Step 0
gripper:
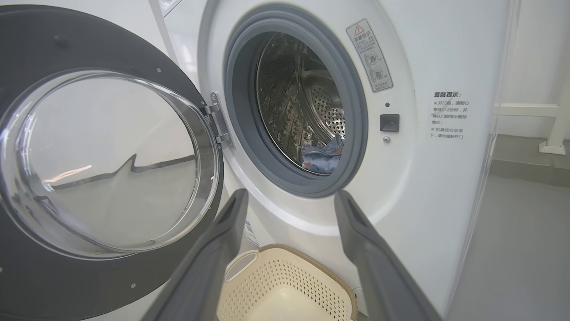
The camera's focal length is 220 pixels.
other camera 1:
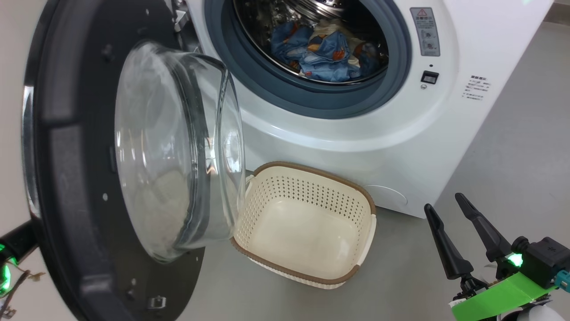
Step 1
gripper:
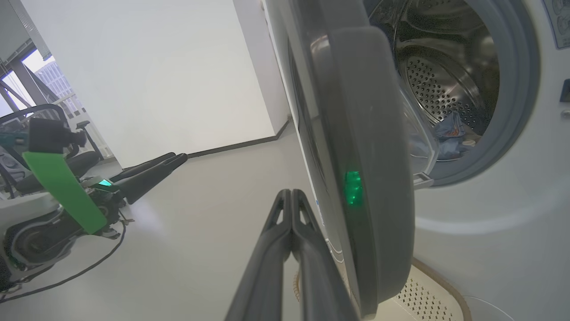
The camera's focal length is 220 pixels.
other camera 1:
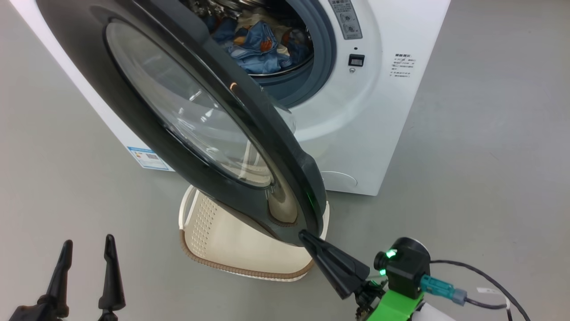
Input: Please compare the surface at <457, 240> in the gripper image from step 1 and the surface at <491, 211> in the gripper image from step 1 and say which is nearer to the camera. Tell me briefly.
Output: The closer one is the surface at <491, 211> in the gripper image from step 1.
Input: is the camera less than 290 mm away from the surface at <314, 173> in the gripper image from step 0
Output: No
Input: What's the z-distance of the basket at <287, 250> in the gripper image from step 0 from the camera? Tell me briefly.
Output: About 582 mm.
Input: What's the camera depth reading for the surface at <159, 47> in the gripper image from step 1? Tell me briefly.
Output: It's about 1587 mm away.
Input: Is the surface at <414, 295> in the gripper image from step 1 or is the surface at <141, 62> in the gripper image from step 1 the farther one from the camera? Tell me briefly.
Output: The surface at <141, 62> in the gripper image from step 1 is deeper.
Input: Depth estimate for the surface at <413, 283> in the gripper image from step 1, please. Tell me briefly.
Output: The depth is 467 mm.
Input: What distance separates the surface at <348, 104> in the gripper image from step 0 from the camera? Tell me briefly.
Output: Roughly 297 mm.
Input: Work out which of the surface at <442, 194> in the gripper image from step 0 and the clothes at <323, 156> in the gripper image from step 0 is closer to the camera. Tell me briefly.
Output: That's the surface at <442, 194> in the gripper image from step 0.
